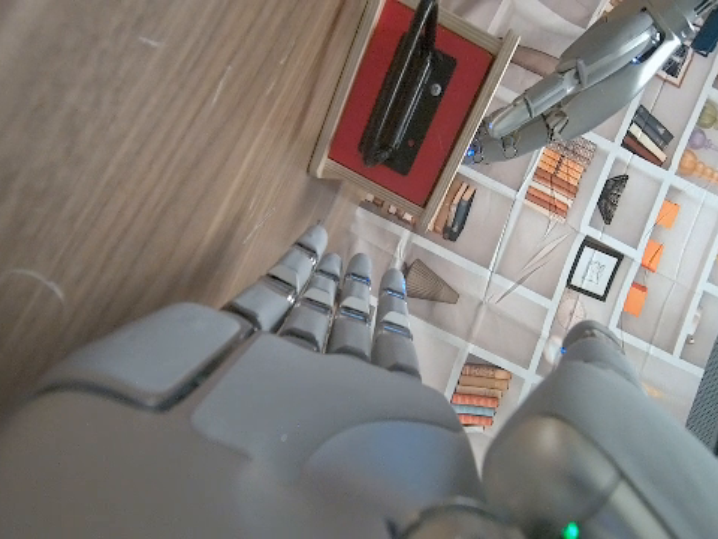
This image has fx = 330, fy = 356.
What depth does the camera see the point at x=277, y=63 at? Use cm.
16.9 centimetres
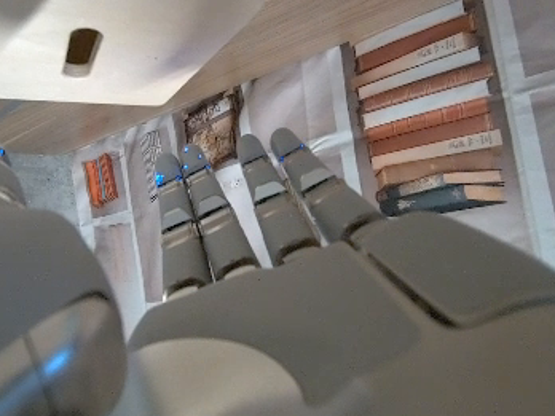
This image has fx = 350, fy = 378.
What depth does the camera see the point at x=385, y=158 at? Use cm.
48.5 centimetres
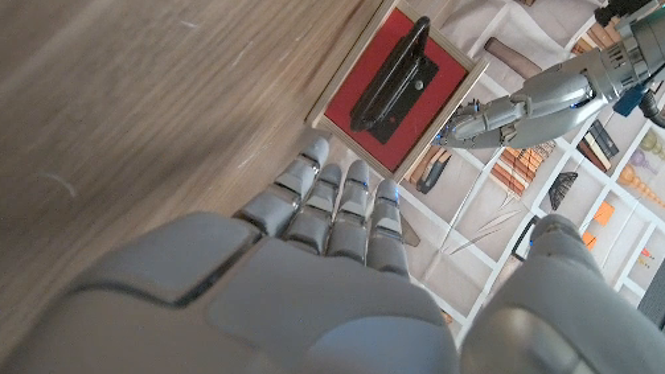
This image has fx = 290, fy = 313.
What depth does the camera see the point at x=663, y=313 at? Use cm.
116.0 centimetres
